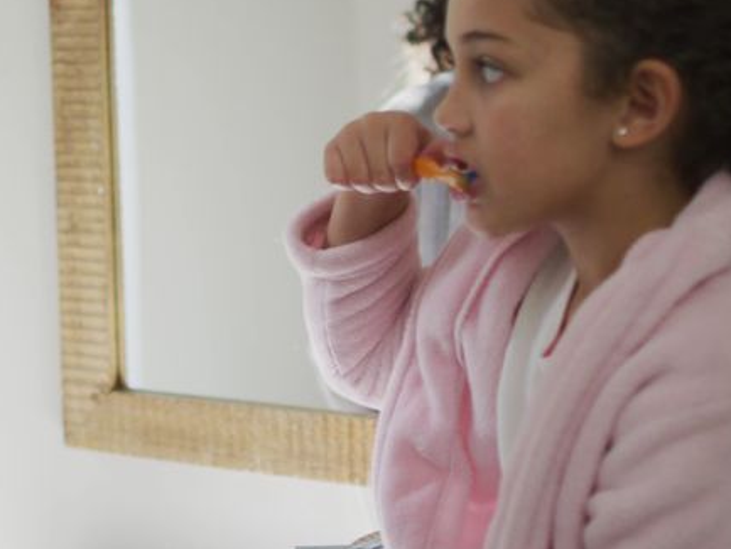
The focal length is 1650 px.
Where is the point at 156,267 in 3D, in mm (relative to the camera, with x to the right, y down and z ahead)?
(-219, -7, 1723)

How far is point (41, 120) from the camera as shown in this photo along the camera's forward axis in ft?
5.78

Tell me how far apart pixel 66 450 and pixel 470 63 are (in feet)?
3.42

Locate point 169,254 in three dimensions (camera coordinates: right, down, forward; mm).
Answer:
(-203, -21, 1711)

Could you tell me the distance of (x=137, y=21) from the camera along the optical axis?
1.69m

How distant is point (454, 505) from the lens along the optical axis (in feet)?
3.18

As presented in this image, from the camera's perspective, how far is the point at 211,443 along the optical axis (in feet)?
5.52

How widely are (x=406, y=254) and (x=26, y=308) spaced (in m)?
0.84

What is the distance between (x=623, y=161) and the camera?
885 millimetres

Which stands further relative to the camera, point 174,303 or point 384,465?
point 174,303

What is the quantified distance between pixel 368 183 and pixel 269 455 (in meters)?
0.70

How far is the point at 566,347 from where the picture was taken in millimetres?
856

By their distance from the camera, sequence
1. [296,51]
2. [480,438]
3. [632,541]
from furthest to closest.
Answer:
[296,51] > [480,438] > [632,541]

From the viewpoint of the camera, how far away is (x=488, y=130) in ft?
2.84

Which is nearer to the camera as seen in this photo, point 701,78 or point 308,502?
point 701,78

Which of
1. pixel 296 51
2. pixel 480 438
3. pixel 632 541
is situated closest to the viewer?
pixel 632 541

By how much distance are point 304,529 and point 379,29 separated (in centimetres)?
50

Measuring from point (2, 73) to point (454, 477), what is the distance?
3.21 feet

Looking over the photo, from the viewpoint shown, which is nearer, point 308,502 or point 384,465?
point 384,465

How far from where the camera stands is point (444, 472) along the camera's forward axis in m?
0.99

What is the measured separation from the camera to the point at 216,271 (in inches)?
66.3

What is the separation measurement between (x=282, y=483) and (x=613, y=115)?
88 cm

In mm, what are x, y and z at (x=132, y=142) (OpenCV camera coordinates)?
(-242, -137, 1709)
